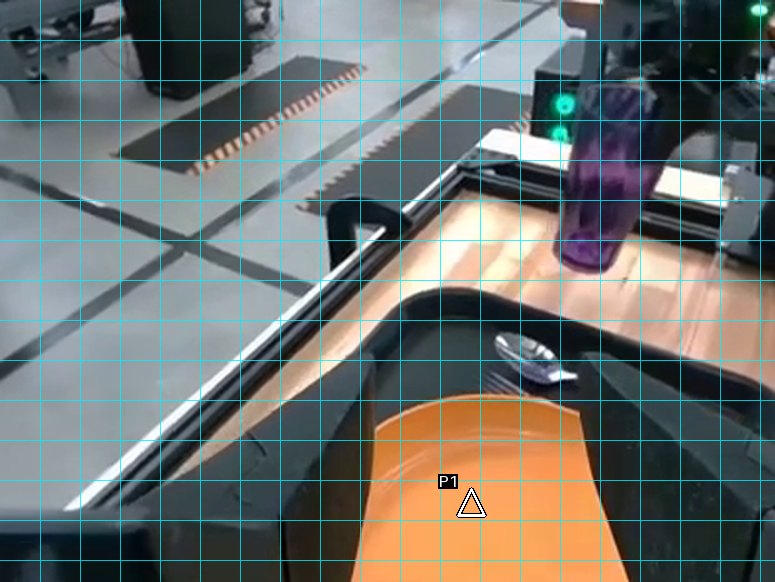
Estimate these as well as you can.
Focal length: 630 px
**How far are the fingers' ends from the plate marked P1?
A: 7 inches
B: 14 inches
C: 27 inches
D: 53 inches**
B

